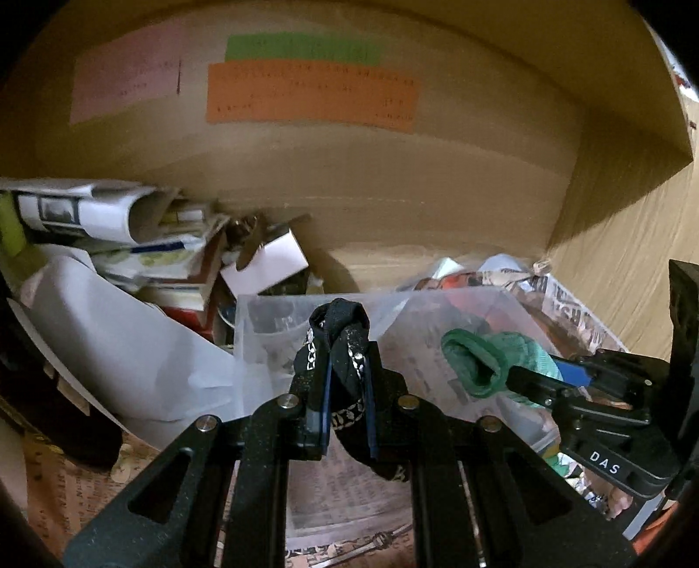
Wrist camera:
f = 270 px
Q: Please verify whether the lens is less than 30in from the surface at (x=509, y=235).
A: Yes.
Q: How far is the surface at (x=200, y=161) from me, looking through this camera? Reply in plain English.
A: The depth is 8.5in.
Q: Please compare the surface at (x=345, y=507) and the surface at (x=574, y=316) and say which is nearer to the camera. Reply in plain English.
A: The surface at (x=345, y=507) is closer to the camera.
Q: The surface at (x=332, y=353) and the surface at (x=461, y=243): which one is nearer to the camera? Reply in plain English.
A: Looks like the surface at (x=332, y=353).
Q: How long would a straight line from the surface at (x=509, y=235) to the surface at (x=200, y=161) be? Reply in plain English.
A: Estimated: 16.9in.
